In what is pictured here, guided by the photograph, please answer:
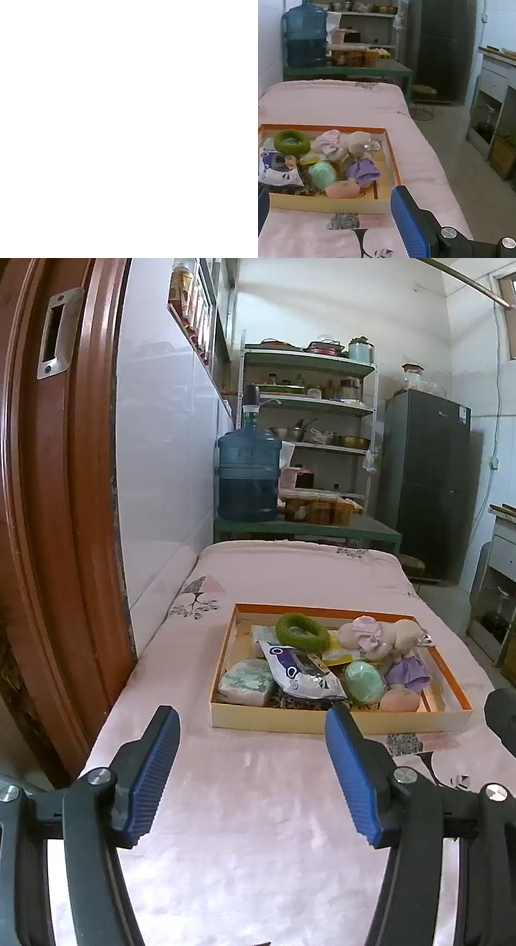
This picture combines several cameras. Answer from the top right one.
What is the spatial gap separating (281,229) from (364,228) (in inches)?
4.78

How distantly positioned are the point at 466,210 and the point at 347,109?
2.797 ft

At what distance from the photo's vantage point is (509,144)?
1.296m

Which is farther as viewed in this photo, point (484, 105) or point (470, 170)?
point (484, 105)

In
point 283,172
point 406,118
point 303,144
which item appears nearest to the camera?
point 283,172

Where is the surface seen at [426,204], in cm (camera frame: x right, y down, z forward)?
(7.2, 12.7, 36.0)

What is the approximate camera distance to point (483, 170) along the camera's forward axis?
1432mm

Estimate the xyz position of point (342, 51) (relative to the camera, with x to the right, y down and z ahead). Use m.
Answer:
(-0.257, -0.480, 1.282)

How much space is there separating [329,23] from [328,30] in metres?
0.057

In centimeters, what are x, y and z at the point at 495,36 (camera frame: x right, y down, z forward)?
(119.5, -93.3, 197.1)

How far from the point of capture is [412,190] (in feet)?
1.263

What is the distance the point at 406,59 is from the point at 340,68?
4.688ft

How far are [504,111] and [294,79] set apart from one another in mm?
1401

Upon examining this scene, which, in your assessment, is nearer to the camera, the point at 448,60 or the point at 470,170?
the point at 470,170

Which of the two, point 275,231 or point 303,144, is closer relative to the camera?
point 275,231

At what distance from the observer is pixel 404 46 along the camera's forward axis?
2.488 metres

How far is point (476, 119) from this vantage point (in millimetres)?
1733

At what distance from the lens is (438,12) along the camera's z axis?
6.834 ft

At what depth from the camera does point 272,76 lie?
3.169 feet

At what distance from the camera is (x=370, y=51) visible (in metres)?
1.317

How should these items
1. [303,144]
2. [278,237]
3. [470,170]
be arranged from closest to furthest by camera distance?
[278,237] < [303,144] < [470,170]

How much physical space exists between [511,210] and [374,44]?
216.3 centimetres

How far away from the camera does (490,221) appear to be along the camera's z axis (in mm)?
1009
